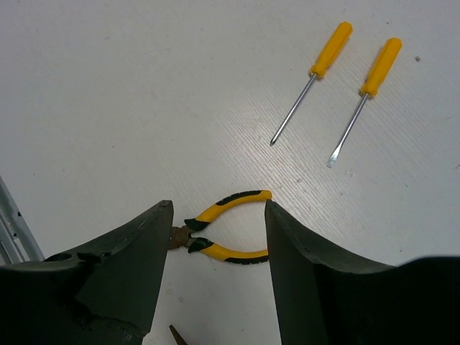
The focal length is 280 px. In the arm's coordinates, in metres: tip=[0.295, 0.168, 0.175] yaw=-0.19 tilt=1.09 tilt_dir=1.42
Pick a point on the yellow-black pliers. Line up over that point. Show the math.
Yellow-black pliers: pixel (181, 235)
Where the gripper would land: (234, 221)
Error right in the image: about -0.056 m
Error up in the image: about -0.015 m
Image right, in the arm's axes = (cos(yaw), sin(yaw)) = (cos(-0.19), sin(-0.19)) = (0.982, -0.189)
Image up, in the arm's axes = (-sin(yaw), cos(yaw)) = (0.189, 0.982)
Move = error right * image right + error up * image up = -0.056 * (0.982, -0.189) + (-0.015) * (0.189, 0.982) = (-0.058, -0.004) m
New position = tip + move = (0.295, 0.168) + (-0.058, -0.004) = (0.237, 0.164) m
Distance to move = sqrt((-0.058)^2 + (-0.004)^2) = 0.058 m
Lined up to begin with (within 0.02 m)? 0.058 >= 0.02, so no
